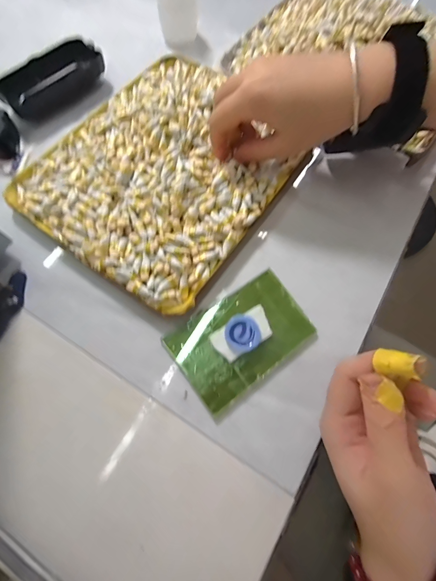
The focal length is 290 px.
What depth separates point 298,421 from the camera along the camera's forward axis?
8.03 inches

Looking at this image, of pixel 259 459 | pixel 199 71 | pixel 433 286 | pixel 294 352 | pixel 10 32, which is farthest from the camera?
pixel 433 286

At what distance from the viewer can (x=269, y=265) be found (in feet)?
0.810

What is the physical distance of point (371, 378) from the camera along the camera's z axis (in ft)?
0.505

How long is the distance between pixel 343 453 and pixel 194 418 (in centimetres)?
9.7

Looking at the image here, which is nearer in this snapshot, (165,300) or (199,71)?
(165,300)

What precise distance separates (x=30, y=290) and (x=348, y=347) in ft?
0.854

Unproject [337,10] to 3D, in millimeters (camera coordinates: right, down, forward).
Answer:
(133, -314, 319)

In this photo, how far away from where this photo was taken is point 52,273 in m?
0.240

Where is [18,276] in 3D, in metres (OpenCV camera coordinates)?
(-0.166, -0.012, 0.237)

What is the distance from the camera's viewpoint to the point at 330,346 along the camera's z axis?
0.219m

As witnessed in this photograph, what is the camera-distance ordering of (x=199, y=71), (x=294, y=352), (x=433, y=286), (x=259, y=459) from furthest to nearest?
(x=433, y=286), (x=199, y=71), (x=294, y=352), (x=259, y=459)

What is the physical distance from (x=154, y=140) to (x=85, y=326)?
17.6 centimetres

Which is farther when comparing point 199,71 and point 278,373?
point 199,71

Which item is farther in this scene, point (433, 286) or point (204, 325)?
point (433, 286)

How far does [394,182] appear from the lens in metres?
0.272

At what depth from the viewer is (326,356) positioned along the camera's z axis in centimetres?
21.6

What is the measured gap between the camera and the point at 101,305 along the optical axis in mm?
232

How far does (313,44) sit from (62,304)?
36.1cm

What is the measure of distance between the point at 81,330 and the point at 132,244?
3.13 inches

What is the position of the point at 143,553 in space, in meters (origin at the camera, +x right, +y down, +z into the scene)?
(-0.046, 0.161, 0.174)

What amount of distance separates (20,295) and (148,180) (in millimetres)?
142

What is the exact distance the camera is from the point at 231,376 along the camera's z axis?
0.692ft
